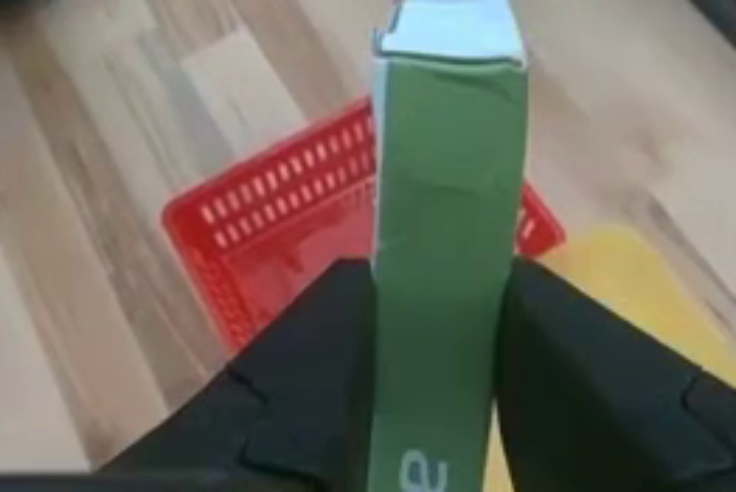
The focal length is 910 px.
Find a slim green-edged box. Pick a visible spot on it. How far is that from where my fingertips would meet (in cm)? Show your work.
Where the fingertips would meet: at (432, 291), depth ≈ 10.9 cm
Slim green-edged box: at (450, 85), depth ≈ 9.1 cm
Ahead = object depth − fingertip depth = 9.1 − 10.9 = -1.8 cm
Right of the fingertips ≈ 0.0 cm
Down from the fingertips ≈ -2.3 cm
Distance = √(ahead² + right² + down²) = √((-1.8)² + 0.0² + (-2.3)²) = 2.9 cm
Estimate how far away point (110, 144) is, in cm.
50.9
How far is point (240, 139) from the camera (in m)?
0.503
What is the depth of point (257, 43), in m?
0.534
